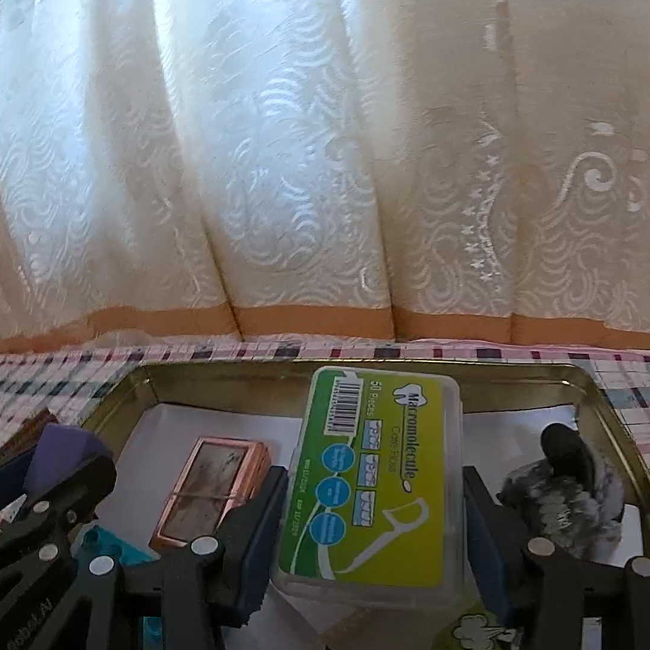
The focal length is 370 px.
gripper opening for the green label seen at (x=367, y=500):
4cm.
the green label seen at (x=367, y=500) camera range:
10cm.
